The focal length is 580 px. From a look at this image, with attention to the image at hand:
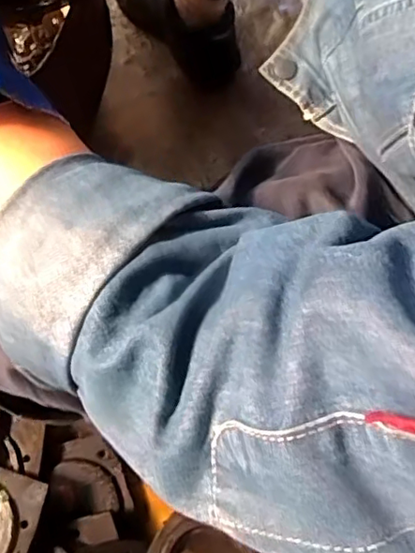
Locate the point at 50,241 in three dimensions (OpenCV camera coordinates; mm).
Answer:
(-68, -16, 237)

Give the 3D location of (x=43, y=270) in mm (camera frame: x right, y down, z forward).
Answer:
(-70, -3, 234)

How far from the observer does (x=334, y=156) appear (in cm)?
42.0

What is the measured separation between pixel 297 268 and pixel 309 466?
0.07 metres

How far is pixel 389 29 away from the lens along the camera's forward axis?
0.925 feet

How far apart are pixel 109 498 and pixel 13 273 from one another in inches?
23.36

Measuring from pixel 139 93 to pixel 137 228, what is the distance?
2.151 ft

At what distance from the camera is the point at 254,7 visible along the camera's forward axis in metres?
0.92

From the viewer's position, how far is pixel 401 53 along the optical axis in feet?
0.90

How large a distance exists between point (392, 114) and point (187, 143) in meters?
0.59

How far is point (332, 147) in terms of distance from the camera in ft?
1.46

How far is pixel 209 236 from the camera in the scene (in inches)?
10.04

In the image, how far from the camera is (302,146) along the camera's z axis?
44.8 cm

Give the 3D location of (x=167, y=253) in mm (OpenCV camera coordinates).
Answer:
(-18, -11, 242)

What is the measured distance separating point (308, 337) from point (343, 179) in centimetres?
23.5

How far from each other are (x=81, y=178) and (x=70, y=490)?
0.60 m

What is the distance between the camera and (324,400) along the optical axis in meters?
0.17

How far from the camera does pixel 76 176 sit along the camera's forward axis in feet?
0.85
